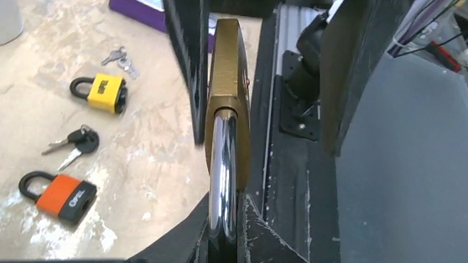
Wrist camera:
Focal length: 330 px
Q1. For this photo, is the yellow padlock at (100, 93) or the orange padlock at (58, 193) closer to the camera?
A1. The orange padlock.

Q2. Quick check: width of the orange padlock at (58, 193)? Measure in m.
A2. 0.044m.

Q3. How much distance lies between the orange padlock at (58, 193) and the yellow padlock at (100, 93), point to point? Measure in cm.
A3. 14.0cm.

